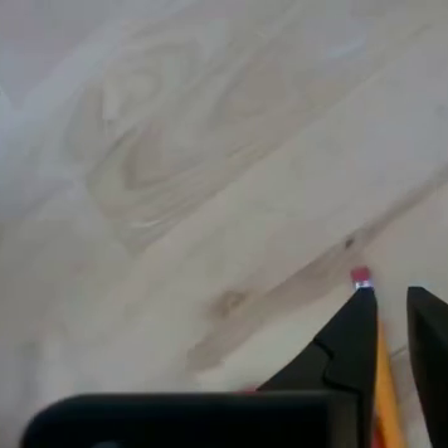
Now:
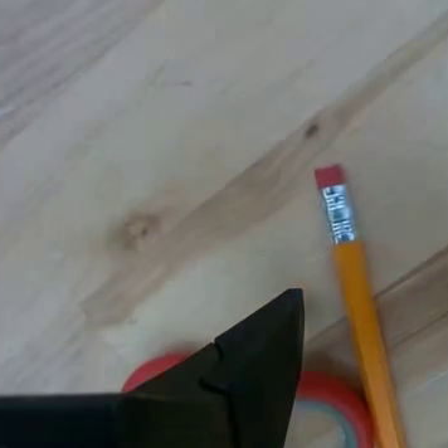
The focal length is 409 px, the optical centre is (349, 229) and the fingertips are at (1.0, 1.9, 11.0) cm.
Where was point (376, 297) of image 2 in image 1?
[390, 357]
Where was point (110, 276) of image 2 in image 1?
[208, 334]
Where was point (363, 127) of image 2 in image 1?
[383, 242]
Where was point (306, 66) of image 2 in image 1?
[347, 202]
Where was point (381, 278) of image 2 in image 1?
[394, 344]
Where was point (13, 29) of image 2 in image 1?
[165, 175]
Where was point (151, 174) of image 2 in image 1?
[242, 266]
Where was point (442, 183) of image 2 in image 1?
[436, 280]
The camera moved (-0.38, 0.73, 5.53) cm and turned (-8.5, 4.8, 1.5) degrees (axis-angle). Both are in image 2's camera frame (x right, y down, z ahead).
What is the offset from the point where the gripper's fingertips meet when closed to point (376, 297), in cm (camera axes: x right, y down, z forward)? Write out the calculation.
Same point in image 1: (390, 357)
Lens distortion: small
With the camera's turn undone = (390, 357) rotated by (8.5, -4.8, -1.5) degrees = (357, 292)
Shift in x = 357 − 376 = -19 px
Pixels from centre = 357 − 349 = 8 px
Depth = (focal length × move right − pixels from centre × move ahead) / shift = (409 × (-0.38) − 8 × 5.53) / (-19) = (-155.42 − 44.24) / (-19) = -199.66 / (-19) = 10.5 cm
Right of the camera = (x − centre x) × depth / focal length = (376 − 349) × 10.5 / 409 = 0.7 cm
Down from the camera = (y − centre y) × depth / focal length = (297 − 229) × 10.5 / 409 = 1.7 cm
From the fingertips = (right, down, depth) − fingertips = (0.7, 1.7, 10.5) − (1.0, 1.9, 11.0) = (-0.3, -0.2, -0.5) cm
Between the fingers? yes
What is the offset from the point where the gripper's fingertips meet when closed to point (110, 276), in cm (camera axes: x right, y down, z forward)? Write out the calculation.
Same point in image 1: (208, 334)
Lens distortion: small
With the camera's turn undone = (208, 334) rotated by (8.5, -4.8, -1.5) degrees = (175, 278)
Shift in x = 175 − 110 = 65 px
Pixels from centre = 175 − 349 = -174 px
Depth = (focal length × move right − pixels from centre × move ahead) / shift = (409 × (-0.38) − (-174) × 5.53) / 65 = (-155.42 − (-962.22)) / 65 = 806.8 / 65 = 12.4 cm
Right of the camera = (x − centre x) × depth / focal length = (110 − 349) × 12.4 / 409 = -7.2 cm
Down from the camera = (y − centre y) × depth / focal length = (276 − 229) × 12.4 / 409 = 1.4 cm
From the fingertips = (right, down, depth) − fingertips = (-7.2, 1.4, 12.4) − (1.0, 1.9, 11.0) = (-8.2, -0.5, 1.4) cm
Between the fingers? no
